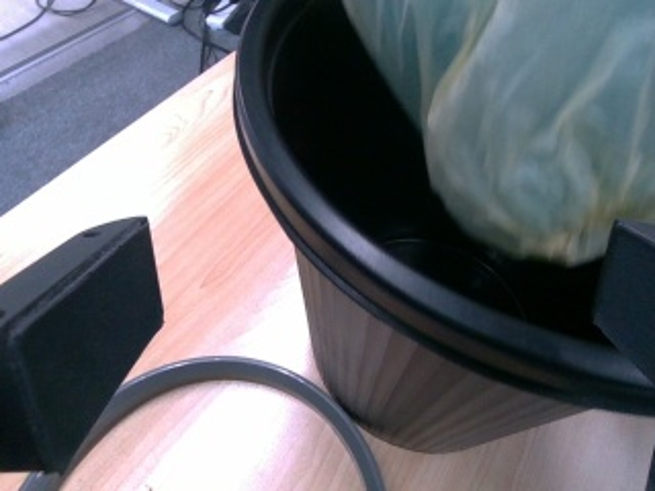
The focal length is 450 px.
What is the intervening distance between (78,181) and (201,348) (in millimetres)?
239

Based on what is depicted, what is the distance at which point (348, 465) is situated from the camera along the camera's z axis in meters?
0.331

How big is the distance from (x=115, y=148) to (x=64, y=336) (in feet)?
1.614

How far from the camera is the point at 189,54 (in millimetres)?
1652

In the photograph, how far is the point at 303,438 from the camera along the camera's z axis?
0.340m

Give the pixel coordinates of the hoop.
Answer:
[256, 385]

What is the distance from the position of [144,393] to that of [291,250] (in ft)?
0.572

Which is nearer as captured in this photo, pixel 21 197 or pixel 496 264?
pixel 496 264

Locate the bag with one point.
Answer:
[582,123]

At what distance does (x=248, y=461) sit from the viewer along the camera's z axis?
0.331 meters

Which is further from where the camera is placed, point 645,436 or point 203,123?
point 203,123

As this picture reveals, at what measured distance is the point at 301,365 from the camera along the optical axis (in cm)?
37.2

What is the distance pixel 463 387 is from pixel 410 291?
73 mm

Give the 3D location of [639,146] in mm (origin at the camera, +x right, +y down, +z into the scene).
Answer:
(101, -32, 137)

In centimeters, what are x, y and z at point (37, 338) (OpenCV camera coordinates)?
(-3.9, 1.3, 6.2)

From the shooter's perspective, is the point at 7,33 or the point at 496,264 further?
the point at 7,33

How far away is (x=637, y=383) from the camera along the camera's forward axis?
0.088 meters

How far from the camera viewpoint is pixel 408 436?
0.937 feet

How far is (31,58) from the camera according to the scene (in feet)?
5.231
